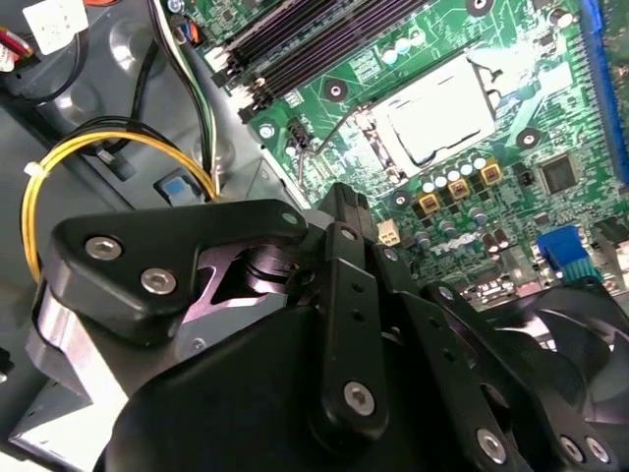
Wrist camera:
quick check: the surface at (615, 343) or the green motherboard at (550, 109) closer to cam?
The surface at (615, 343) is closer.

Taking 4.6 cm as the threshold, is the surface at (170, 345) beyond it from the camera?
Yes.

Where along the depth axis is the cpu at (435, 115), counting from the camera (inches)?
The camera is 7.8 in from the cpu at (435, 115).

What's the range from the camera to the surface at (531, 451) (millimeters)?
Maybe 82 mm.

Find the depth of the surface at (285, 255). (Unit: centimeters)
11.0 cm.

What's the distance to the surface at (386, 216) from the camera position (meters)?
Its depth is about 0.243 m.

